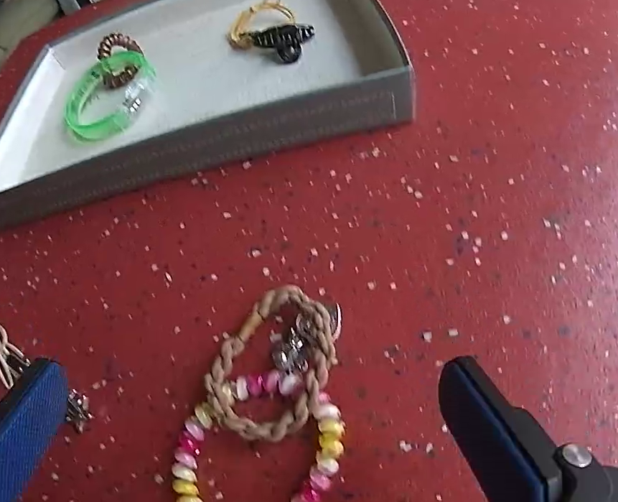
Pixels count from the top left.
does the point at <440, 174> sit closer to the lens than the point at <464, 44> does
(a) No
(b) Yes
b
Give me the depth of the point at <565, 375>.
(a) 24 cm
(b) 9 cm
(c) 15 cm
c
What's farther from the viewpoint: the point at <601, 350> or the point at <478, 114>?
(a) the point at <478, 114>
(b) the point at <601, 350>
a
